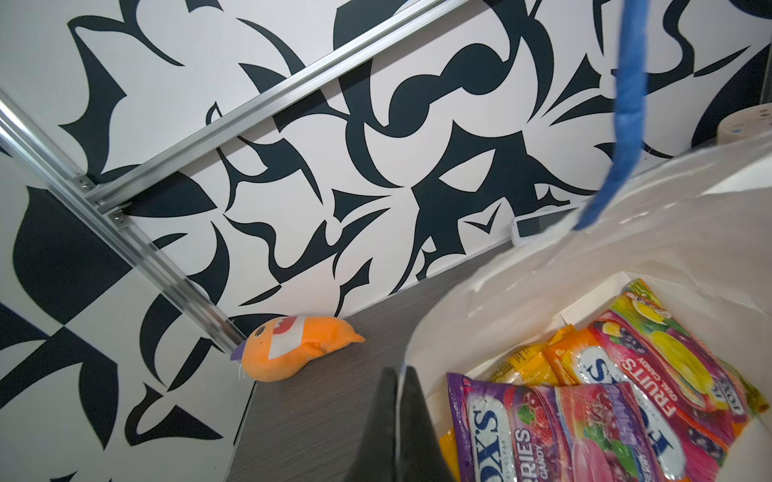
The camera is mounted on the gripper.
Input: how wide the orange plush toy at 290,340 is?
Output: 0.091 m
